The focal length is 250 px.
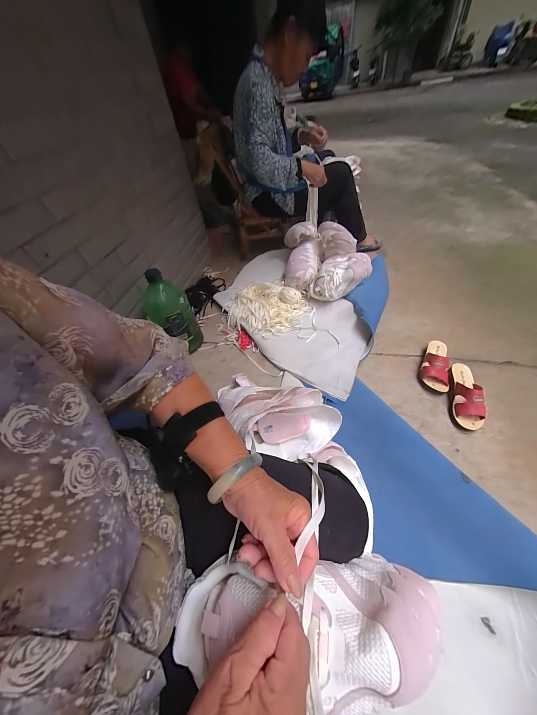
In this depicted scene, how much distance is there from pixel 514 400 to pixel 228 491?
1000 millimetres

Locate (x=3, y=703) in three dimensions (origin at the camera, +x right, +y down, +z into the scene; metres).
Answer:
(-0.133, 0.174, 0.124)

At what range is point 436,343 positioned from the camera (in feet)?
3.004

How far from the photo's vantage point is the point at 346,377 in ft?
2.787

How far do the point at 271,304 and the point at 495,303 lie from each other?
38.89 inches

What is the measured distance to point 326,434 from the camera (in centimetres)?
57.9

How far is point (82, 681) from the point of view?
0.472 ft

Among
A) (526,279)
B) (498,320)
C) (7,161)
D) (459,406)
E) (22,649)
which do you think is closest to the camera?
(22,649)

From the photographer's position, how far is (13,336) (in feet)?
0.489

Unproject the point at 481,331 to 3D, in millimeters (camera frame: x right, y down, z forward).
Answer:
(853, -106, 989)

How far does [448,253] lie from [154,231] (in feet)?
4.936

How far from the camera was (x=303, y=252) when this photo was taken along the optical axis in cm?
115.5

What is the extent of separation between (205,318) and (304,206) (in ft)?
2.348

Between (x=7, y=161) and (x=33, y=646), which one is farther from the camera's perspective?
(x=7, y=161)

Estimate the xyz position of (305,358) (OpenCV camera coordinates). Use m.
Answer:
(0.139, 0.004, 0.931)

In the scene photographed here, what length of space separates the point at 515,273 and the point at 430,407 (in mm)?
952

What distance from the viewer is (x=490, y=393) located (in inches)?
32.18

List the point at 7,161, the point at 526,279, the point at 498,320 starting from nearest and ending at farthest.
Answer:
the point at 7,161, the point at 498,320, the point at 526,279

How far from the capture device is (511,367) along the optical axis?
2.859 ft

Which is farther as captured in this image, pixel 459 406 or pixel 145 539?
pixel 459 406

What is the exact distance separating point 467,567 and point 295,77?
4.822 feet

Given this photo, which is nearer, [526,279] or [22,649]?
[22,649]

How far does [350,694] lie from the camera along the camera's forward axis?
0.725 ft
